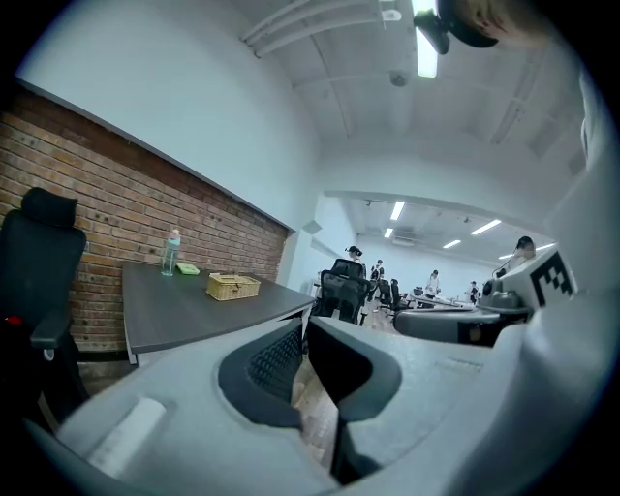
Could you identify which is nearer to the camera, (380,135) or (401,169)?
(401,169)

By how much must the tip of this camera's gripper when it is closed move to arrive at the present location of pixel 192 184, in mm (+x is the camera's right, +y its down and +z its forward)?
(-857, -502, 752)

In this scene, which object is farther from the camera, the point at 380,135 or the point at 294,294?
the point at 380,135

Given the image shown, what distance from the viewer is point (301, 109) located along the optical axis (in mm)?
1577

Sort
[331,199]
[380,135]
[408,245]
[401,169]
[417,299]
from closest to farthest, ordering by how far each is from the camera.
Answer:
[401,169]
[380,135]
[331,199]
[417,299]
[408,245]

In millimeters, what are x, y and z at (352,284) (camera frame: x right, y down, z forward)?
(436, 384, 1382)

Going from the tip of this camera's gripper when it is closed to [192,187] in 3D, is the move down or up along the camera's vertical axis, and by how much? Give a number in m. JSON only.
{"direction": "up", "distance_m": 0.482}

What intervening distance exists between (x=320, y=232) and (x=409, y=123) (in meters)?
2.480

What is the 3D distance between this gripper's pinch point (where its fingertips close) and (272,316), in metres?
0.657

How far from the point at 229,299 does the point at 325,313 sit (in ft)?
3.803

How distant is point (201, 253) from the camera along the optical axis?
40.69 inches

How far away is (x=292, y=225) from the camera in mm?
1945

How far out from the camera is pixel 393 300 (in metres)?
3.679

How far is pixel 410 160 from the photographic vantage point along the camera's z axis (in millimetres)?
1668

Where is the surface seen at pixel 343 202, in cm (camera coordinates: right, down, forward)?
(101.1, -121.7, 401.1)

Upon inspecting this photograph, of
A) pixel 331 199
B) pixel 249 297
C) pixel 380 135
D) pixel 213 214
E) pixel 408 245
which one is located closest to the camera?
pixel 249 297

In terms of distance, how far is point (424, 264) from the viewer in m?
4.816

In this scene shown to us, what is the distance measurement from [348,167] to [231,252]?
1.996m

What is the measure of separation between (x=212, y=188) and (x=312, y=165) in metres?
1.612

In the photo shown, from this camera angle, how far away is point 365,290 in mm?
1333

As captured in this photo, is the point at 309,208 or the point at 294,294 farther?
the point at 309,208

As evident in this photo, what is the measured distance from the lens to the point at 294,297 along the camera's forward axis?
109.5 centimetres

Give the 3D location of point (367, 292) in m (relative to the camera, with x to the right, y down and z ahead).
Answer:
(0.580, 0.455, 1.327)

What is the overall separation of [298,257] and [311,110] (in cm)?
225.2

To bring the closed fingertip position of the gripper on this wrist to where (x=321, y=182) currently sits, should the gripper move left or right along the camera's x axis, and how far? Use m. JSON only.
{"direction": "right", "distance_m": 0.198}

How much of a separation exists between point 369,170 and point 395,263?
4.621 meters

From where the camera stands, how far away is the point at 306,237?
2229 millimetres
